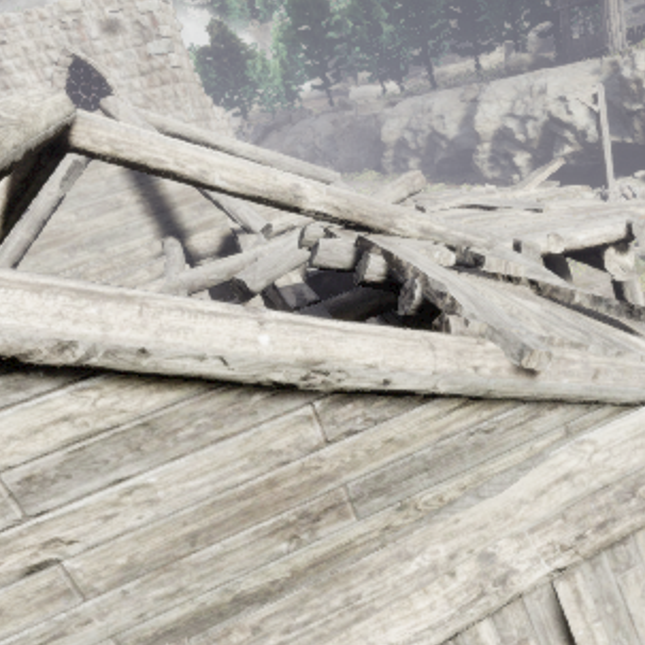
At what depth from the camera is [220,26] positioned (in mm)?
70868

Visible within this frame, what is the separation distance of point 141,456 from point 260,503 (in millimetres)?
718

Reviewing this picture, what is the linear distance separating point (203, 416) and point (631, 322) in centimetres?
401

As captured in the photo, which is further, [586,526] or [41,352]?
[586,526]

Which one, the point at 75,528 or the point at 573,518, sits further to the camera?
the point at 573,518

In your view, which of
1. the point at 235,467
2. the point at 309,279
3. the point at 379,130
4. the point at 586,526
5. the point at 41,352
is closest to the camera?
the point at 41,352

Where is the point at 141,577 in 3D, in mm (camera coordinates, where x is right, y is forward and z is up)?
(-962, 3995, -1423)

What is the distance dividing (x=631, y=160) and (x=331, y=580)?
27034 millimetres

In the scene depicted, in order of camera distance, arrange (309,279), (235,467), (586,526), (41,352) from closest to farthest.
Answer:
(41,352), (235,467), (586,526), (309,279)

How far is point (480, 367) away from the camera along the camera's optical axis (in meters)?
3.93

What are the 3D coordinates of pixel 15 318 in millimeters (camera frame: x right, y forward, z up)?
(-1255, 3184, 11)

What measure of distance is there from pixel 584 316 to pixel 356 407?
265cm

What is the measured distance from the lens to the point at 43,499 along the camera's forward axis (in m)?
3.70

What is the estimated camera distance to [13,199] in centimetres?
752

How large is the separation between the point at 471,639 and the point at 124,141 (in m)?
5.87

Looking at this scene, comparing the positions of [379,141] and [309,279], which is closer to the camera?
[309,279]

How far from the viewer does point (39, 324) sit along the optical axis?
3.22m

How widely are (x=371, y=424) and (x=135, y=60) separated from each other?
2193 centimetres

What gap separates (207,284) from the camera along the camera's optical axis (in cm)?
1315

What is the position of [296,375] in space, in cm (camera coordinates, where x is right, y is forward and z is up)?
(-11, 363, -28)

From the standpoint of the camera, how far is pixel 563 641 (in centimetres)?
462

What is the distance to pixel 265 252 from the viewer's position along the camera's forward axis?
1290cm

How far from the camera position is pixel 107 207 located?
1683cm
